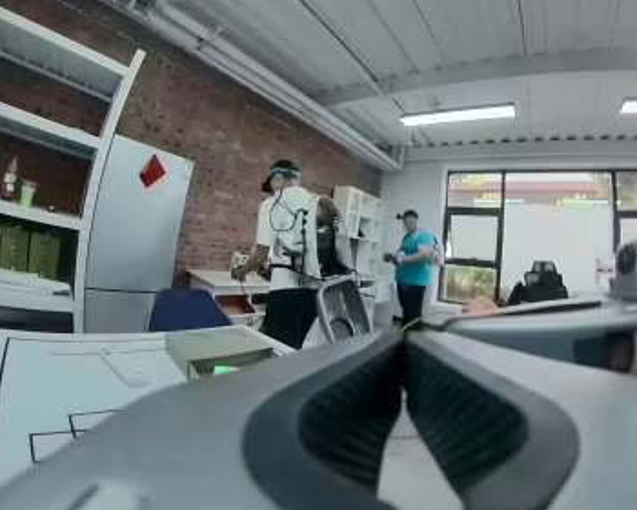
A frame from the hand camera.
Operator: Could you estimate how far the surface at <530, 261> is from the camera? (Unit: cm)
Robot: 331.7 cm.
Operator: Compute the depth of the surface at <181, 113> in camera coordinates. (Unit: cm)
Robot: 215.6 cm.
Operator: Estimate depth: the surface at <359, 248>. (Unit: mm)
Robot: 4156 mm.
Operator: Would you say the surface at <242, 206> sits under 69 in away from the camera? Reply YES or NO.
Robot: NO.
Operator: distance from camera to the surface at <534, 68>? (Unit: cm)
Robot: 145.6 cm.
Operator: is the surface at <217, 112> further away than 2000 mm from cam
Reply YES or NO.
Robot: YES.
